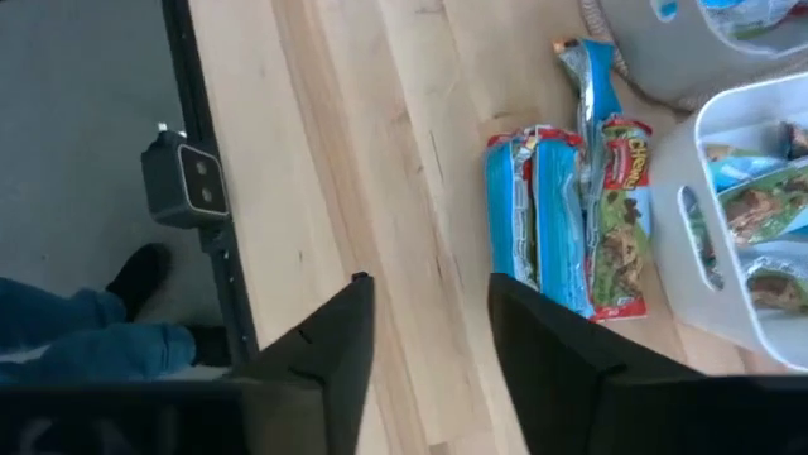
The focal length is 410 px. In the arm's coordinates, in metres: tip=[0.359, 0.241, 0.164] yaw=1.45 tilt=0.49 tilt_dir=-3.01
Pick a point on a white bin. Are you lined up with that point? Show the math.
White bin: pixel (736, 120)
Going straight down, the gripper lands at: (450, 280)
Offset right in the picture ~ 0.174 m
Offset up in the picture ~ 0.098 m
Picture right, in the arm's axes = (cos(yaw), sin(yaw)) = (cos(1.45), sin(1.45)) = (0.121, 0.993)
Picture up, in the arm's axes = (-sin(yaw), cos(yaw)) = (-0.993, 0.121)
Move = offset right * picture right + offset up * picture up = 0.174 * (0.121, 0.993) + 0.098 * (-0.993, 0.121) = (-0.076, 0.185) m
Goal = tip + move = (0.359, 0.241) + (-0.076, 0.185) = (0.283, 0.426) m
Distance to move = sqrt((-0.076)**2 + 0.185**2) = 0.200 m
Lined up (within 0.02 m)? 0.200 >= 0.02, so no
